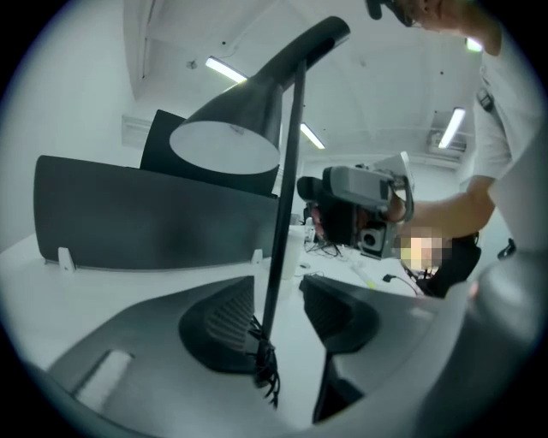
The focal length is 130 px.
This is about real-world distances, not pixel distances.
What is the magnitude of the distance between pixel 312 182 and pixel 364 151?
470.6 centimetres

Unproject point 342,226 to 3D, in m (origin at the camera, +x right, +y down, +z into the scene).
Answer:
(0.098, 0.016, 0.174)

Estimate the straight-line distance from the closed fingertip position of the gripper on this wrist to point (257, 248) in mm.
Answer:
392

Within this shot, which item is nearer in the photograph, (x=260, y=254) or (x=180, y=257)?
(x=180, y=257)

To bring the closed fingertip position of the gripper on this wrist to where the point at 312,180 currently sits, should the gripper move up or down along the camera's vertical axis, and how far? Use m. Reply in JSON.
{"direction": "up", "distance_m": 0.088}

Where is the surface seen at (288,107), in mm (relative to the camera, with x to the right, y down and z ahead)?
(353, -2741, 2694)

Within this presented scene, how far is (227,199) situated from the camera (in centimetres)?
36.6

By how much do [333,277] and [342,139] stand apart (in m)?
4.571

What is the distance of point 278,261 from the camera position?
0.097 meters

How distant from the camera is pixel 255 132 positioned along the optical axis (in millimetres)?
108

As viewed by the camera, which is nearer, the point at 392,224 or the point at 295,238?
the point at 392,224

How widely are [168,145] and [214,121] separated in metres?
0.417

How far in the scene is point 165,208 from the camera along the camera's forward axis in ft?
0.847

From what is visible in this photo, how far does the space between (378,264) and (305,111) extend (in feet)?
12.167

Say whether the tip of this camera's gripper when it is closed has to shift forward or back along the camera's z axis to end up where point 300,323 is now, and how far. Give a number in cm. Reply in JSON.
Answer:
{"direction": "forward", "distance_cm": 13.3}

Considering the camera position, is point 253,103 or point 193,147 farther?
point 193,147

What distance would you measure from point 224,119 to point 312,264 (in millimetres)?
615

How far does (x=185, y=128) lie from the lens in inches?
3.99

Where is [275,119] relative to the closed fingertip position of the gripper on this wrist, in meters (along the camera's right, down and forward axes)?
(-0.008, -0.165, 0.019)

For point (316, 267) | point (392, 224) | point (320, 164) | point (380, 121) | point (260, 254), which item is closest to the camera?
point (392, 224)

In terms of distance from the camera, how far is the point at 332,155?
153.57 inches

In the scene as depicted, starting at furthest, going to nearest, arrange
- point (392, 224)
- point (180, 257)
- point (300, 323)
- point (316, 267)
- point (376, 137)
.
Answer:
point (376, 137) → point (316, 267) → point (180, 257) → point (300, 323) → point (392, 224)

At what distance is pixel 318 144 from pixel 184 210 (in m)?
3.906

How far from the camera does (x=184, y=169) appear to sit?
15.80 inches

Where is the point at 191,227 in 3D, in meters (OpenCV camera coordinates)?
(-0.225, 0.031, 0.311)

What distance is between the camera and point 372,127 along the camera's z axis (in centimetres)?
255.3

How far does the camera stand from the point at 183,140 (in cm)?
12.6
